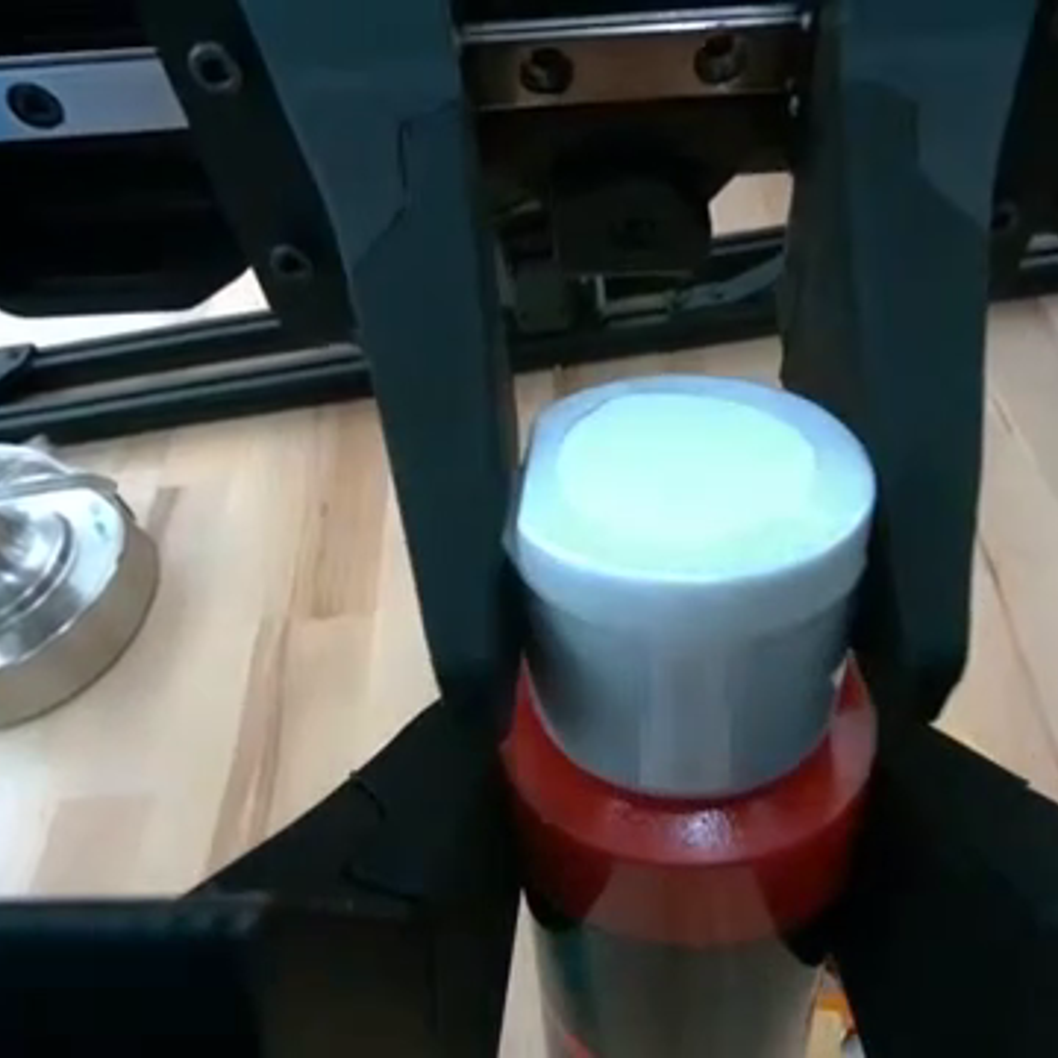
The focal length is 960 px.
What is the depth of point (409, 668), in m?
0.412
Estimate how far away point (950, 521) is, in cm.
7.1
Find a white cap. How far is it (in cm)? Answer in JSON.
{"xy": [697, 495], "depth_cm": 6.6}
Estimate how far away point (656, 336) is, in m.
0.517
